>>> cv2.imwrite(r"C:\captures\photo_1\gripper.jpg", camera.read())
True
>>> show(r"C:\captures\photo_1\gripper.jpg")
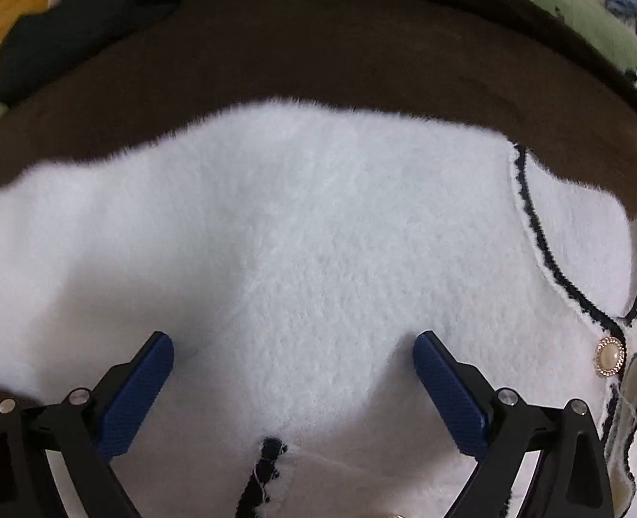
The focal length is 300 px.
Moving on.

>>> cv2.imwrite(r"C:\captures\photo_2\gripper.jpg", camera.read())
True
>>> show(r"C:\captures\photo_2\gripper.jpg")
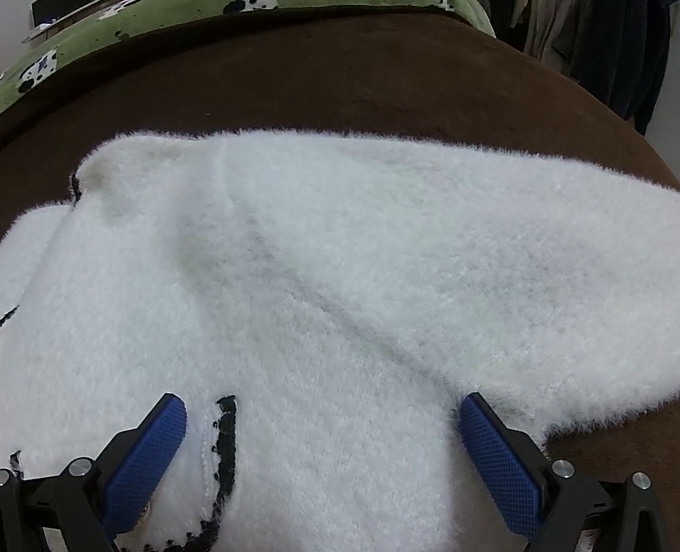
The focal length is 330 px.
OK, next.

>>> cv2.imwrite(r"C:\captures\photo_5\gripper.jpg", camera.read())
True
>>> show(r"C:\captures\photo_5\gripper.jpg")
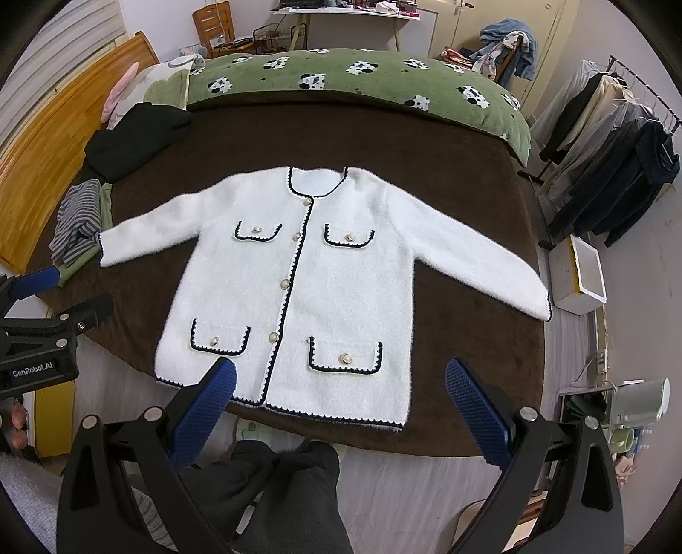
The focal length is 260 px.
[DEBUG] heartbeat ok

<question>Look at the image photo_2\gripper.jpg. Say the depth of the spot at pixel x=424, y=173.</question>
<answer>15.7 cm</answer>
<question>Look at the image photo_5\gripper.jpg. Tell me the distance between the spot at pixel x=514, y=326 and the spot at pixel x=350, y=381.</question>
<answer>37.6 cm</answer>
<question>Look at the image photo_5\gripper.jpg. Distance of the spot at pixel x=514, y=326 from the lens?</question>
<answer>48.0 cm</answer>
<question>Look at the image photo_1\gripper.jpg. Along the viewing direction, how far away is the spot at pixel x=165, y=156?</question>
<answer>14.0 cm</answer>
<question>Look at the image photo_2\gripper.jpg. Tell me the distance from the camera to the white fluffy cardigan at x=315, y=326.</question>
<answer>10.6 cm</answer>
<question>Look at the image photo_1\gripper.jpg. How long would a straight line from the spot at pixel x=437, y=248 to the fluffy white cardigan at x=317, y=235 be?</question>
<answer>5.1 cm</answer>
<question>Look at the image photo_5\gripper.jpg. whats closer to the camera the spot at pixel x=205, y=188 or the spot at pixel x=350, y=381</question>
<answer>the spot at pixel x=350, y=381</answer>
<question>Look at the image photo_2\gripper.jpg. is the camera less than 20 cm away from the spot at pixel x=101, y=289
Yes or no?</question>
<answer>yes</answer>
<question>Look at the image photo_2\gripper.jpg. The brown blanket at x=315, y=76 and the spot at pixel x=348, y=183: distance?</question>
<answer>19.6 cm</answer>
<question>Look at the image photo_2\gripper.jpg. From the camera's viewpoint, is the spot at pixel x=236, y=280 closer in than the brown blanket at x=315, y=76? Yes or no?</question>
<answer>yes</answer>
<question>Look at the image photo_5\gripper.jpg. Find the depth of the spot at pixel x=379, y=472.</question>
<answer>69.3 cm</answer>
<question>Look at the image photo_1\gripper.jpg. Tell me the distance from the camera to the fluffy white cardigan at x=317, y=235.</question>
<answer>11.7 cm</answer>
